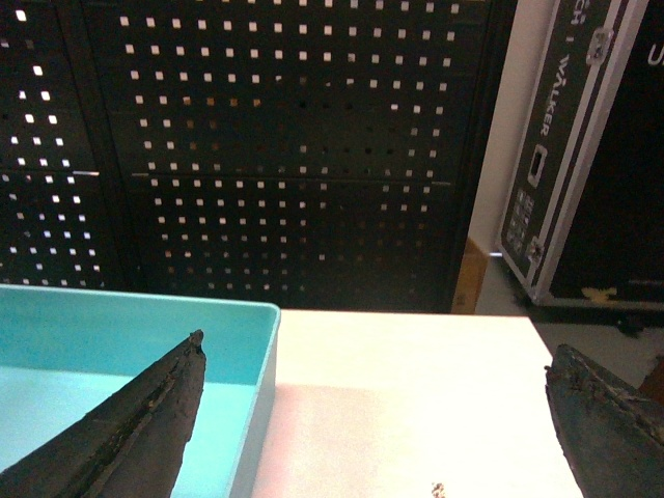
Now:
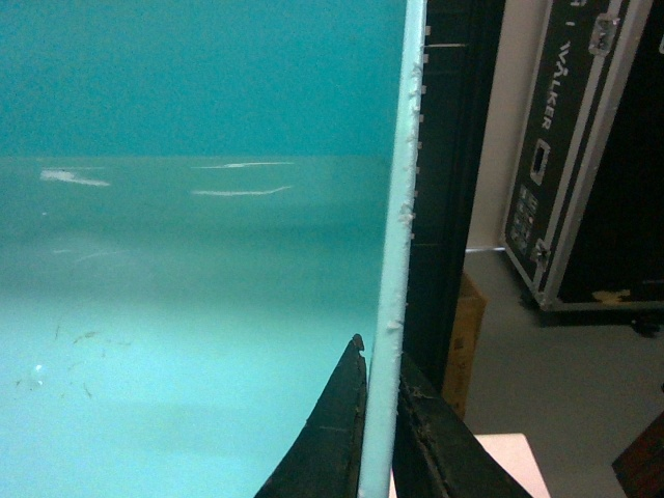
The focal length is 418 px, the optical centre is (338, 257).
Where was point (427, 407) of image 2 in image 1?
on the gripper
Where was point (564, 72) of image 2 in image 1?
[563, 82]
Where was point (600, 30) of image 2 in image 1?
[596, 42]
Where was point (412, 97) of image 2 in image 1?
moved
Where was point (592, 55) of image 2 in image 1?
[589, 65]
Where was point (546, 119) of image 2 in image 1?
[544, 126]
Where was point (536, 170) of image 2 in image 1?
[534, 174]
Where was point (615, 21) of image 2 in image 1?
[610, 34]
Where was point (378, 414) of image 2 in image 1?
moved
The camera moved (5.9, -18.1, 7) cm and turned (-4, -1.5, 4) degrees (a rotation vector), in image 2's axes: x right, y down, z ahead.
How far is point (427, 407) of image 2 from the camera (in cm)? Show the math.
Same point in image 1: it moves with the camera, so can't triangulate
Depth: about 7.6 cm
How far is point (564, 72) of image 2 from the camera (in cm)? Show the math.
Same point in image 1: (563, 82)
Lens distortion: small
Corrected for the turn = (563, 82) rotated by (4, 1.5, -4) degrees = (571, 27)
Parallax in y = 27 - 72 = -45 px
Pixels from centre = 27 - 257 = -230 px
Depth = (focal length * move down - pixels from centre * move ahead) / parallax = (418 * (-18.1) - (-230) * 7) / (-45) = (-7565.8 - (-1610)) / (-45) = -5955.8 / (-45) = 132.4 cm
